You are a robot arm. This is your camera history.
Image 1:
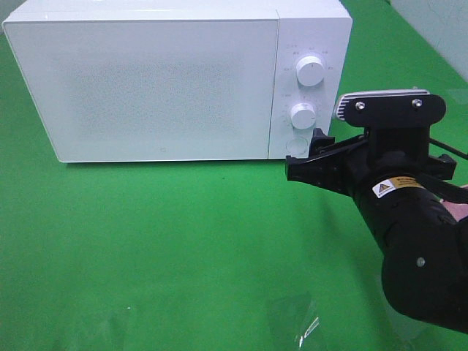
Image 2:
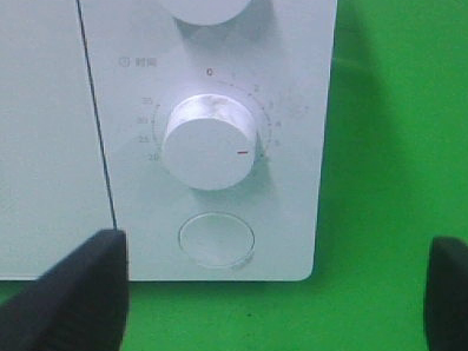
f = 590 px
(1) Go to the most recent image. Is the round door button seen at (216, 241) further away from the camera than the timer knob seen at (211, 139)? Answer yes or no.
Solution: yes
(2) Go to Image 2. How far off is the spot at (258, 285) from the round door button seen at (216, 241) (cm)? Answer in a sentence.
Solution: The distance of the round door button seen at (216, 241) from the spot at (258, 285) is about 5.0 cm.
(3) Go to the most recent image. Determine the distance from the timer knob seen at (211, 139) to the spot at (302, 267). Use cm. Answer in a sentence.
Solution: The segment joining the timer knob seen at (211, 139) and the spot at (302, 267) has a length of 9.9 cm.
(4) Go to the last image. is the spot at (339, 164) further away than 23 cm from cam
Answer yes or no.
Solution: yes
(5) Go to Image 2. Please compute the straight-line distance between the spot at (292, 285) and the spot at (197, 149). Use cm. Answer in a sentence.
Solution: Measured point to point, the spot at (292, 285) and the spot at (197, 149) are 11.9 cm apart.
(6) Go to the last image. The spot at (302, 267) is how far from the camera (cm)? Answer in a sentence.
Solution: The distance between the lens and the spot at (302, 267) is 29.4 cm.
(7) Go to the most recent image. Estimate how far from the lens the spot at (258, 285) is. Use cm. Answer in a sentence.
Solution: The camera sees the spot at (258, 285) at a depth of 31.7 cm.
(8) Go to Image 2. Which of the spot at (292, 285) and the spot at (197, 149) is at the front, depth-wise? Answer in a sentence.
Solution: Weighing the spot at (292, 285) against the spot at (197, 149) for camera distance, the nearer is the spot at (197, 149).
